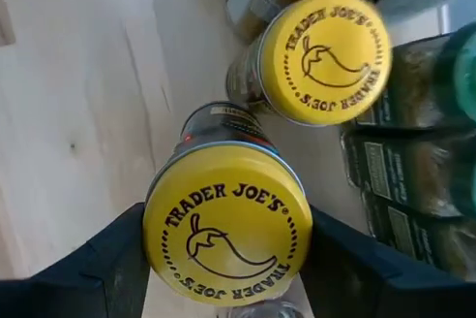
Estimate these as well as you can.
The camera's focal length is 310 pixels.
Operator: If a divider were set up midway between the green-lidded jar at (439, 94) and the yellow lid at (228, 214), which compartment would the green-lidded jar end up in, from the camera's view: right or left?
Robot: right
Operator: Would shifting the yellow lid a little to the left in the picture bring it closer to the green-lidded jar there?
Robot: no
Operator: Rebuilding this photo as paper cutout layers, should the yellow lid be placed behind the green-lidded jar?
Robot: no
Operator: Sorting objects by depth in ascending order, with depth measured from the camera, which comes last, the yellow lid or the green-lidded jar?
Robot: the green-lidded jar
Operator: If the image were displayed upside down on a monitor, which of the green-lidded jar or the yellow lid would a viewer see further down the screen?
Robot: the green-lidded jar
